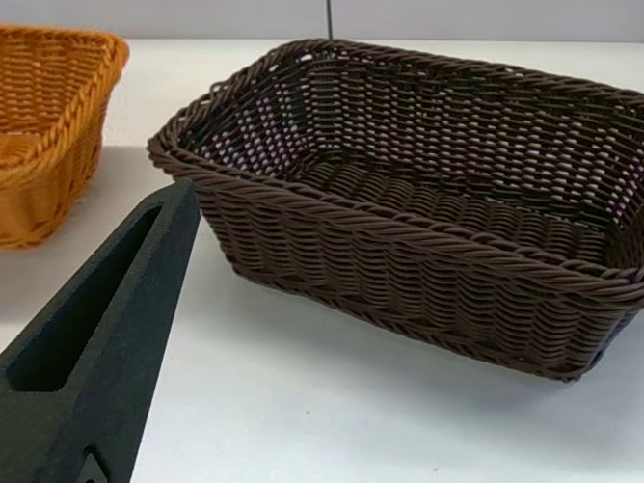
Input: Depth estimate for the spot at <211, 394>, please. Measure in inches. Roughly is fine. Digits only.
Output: 12
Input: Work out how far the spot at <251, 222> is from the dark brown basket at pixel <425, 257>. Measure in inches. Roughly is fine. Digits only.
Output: 4
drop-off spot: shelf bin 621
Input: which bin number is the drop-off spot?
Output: bin 621
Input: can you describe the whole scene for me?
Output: a dark brown woven basket sits empty on a white surface, with part of an orange woven basket at the left edge. a black gripper finger pokes in from the lower left, and there's a pale wall or panel at the back.
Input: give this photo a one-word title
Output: baskets
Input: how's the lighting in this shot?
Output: it's bright and fairly even, with soft shadows on the white surface.
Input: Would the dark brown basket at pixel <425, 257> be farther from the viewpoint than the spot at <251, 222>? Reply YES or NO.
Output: NO.
